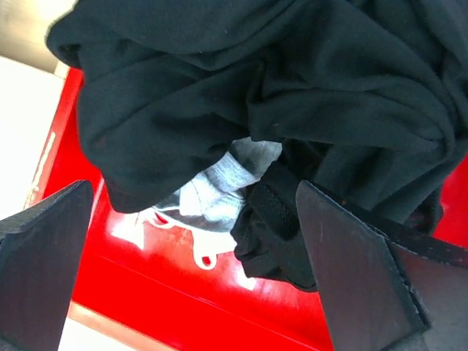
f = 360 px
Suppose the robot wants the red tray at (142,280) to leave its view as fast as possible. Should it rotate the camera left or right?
right
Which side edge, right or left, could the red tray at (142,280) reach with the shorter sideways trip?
left
